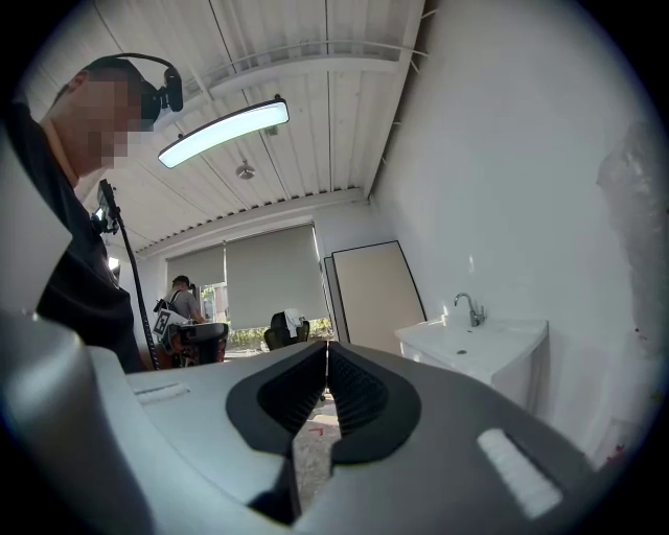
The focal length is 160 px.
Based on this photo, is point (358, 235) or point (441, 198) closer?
point (441, 198)

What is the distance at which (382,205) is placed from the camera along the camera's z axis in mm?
2328

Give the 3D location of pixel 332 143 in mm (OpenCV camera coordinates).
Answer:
(40, -1459, 1649)

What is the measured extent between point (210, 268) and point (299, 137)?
2761mm

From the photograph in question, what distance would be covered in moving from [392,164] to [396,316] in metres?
1.829

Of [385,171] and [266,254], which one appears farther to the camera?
[266,254]

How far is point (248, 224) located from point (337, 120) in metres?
2.151

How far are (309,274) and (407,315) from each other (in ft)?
5.196

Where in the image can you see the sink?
(483, 346)

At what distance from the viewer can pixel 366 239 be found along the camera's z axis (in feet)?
8.155

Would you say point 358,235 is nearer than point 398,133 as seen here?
No

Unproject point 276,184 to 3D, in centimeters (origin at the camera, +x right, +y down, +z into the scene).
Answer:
(-79.4, -118.2, 214.8)

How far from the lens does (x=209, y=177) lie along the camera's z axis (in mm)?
1623

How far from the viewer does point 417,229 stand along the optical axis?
60.89 inches

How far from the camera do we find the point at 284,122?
988 mm

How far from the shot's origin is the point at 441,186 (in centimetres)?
104.7

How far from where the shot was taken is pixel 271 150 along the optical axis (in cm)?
156.4

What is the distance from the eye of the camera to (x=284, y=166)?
6.094 ft
